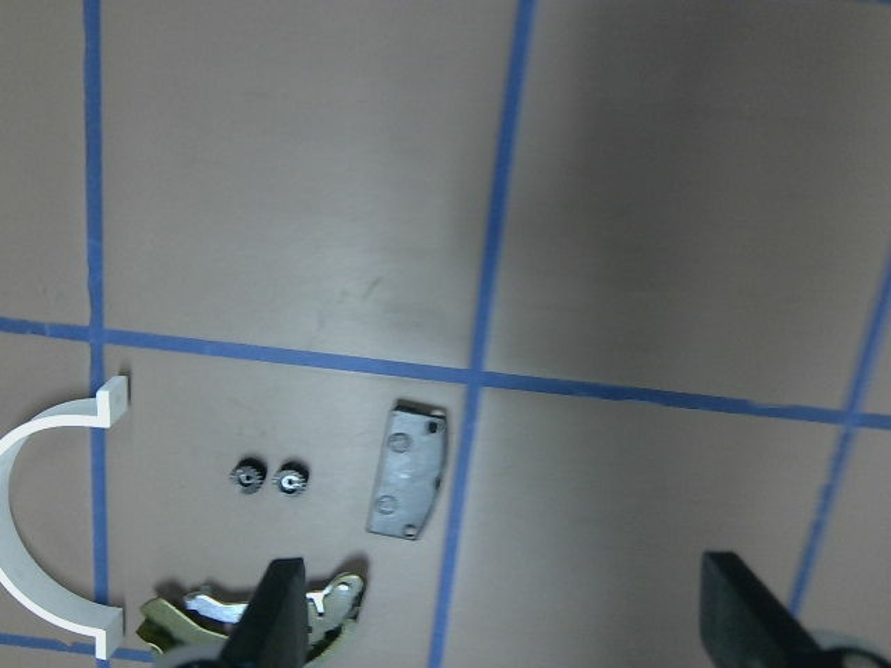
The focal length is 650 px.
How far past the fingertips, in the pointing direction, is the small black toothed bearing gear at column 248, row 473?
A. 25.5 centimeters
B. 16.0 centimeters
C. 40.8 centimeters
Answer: A.
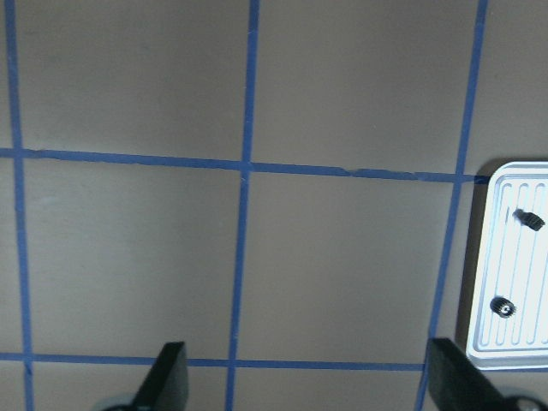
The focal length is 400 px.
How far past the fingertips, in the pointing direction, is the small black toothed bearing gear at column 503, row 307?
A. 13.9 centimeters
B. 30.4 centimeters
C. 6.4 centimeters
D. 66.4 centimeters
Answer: B.
